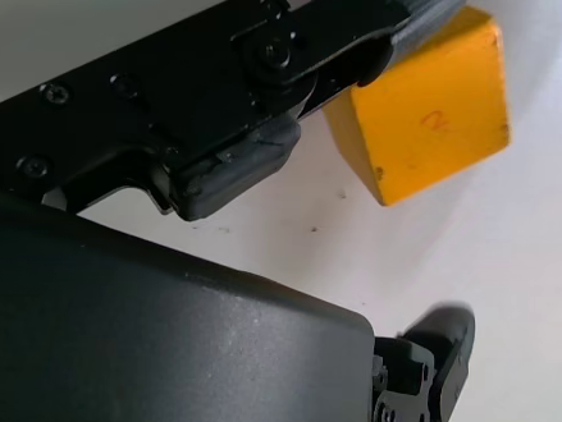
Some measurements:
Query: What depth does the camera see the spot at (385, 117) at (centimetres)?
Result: 14.2 centimetres
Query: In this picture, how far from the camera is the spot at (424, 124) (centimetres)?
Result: 14.6 centimetres
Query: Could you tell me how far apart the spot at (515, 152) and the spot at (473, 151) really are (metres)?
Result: 0.140 metres
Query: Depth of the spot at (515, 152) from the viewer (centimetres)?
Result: 27.5 centimetres
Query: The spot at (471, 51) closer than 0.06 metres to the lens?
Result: no
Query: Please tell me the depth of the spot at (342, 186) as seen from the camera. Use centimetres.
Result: 26.7 centimetres
